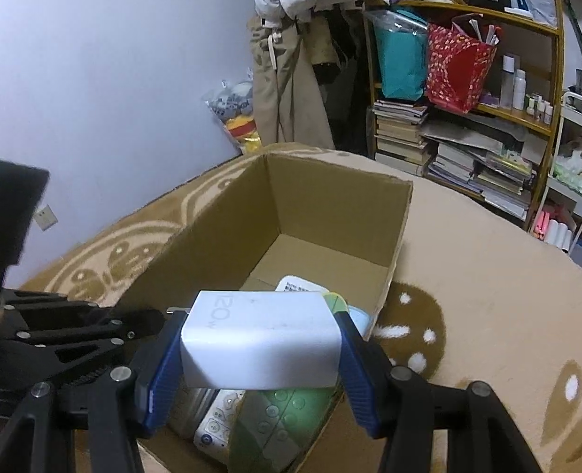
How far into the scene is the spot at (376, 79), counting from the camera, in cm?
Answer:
90.3 centimetres
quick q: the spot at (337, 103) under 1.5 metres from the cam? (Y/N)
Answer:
Y
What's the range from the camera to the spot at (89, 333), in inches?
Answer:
4.7 inches
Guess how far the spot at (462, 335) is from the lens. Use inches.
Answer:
8.8 inches
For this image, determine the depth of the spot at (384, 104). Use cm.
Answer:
92.7 centimetres
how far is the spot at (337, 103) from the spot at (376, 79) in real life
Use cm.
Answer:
23.1 centimetres
